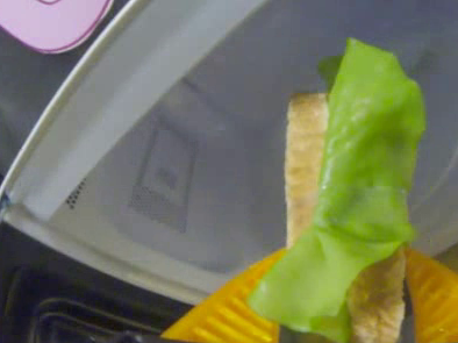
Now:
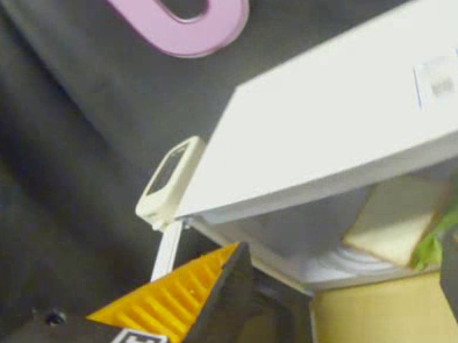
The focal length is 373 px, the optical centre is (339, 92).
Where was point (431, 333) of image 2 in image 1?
out of view
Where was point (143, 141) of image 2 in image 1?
hidden
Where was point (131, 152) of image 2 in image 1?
hidden
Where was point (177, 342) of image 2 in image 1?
on the gripper
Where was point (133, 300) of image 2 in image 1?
on the gripper
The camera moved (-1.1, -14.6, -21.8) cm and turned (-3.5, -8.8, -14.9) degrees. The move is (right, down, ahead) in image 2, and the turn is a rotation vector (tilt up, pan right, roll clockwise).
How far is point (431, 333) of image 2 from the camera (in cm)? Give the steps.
In image 1: out of view, so can't triangulate
Depth ~ 36.1 cm
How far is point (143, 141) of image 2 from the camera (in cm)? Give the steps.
In image 1: hidden, so can't triangulate
Depth ~ 83.3 cm
